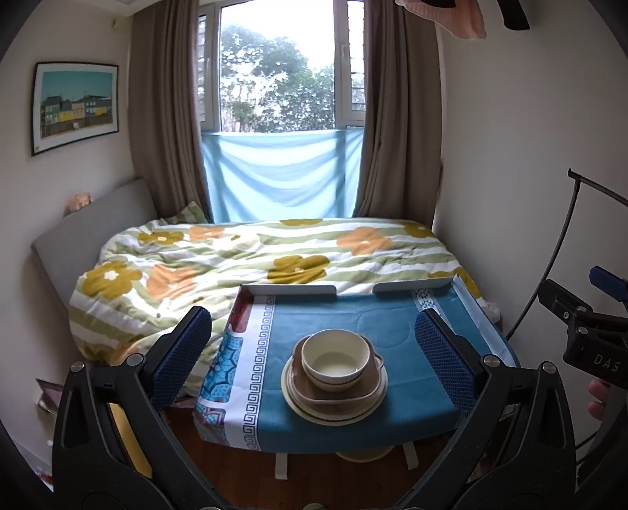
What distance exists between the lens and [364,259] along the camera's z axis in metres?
1.160

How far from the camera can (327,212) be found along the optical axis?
1.840 meters

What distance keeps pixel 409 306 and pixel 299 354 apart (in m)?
0.365

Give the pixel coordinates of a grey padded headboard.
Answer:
(83, 232)

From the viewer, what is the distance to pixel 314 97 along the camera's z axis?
151.0 cm

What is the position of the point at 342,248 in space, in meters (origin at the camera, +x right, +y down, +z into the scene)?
(0.150, 0.037, 1.267)

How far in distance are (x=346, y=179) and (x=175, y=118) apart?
1.327 metres

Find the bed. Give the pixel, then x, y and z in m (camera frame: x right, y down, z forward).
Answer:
(251, 251), at (-0.328, 0.056, 1.248)

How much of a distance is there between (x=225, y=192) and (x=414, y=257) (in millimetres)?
1402

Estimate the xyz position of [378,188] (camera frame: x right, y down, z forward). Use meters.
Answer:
(0.432, -0.350, 1.564)

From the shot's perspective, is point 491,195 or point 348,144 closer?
point 491,195

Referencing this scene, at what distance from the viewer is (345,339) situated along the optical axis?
42.1 cm

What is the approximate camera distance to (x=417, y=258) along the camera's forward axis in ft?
3.844

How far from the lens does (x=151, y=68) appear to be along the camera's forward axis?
1.071 m

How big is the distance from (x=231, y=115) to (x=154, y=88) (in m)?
0.657

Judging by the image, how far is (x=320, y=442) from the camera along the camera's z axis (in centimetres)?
31.1

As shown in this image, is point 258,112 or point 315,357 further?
point 258,112

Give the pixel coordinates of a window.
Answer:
(275, 67)

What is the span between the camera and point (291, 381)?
34.7cm

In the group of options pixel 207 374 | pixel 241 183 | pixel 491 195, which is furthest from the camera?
pixel 241 183

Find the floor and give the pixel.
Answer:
[314,483]
